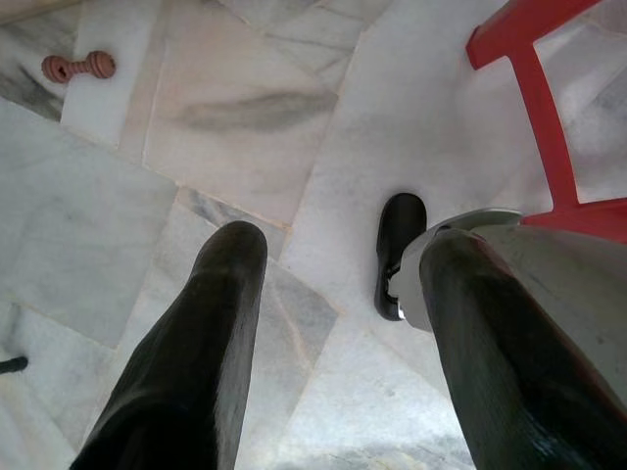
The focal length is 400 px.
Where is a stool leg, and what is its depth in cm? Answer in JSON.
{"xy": [534, 88], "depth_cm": 47.6}
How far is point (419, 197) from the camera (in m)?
0.62
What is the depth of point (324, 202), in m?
0.64
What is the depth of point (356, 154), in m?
0.62
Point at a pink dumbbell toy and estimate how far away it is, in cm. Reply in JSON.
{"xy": [78, 66], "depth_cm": 63.9}
